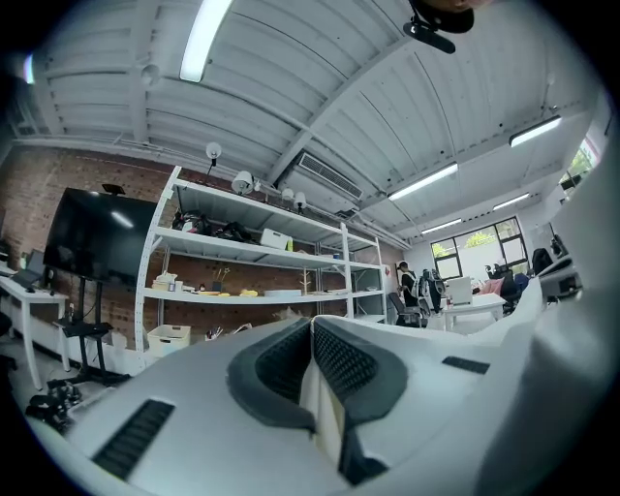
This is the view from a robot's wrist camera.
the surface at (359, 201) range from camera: 2.95 meters
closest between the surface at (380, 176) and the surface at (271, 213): the surface at (271, 213)
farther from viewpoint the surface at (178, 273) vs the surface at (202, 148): the surface at (202, 148)
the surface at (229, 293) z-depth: 1.46 meters
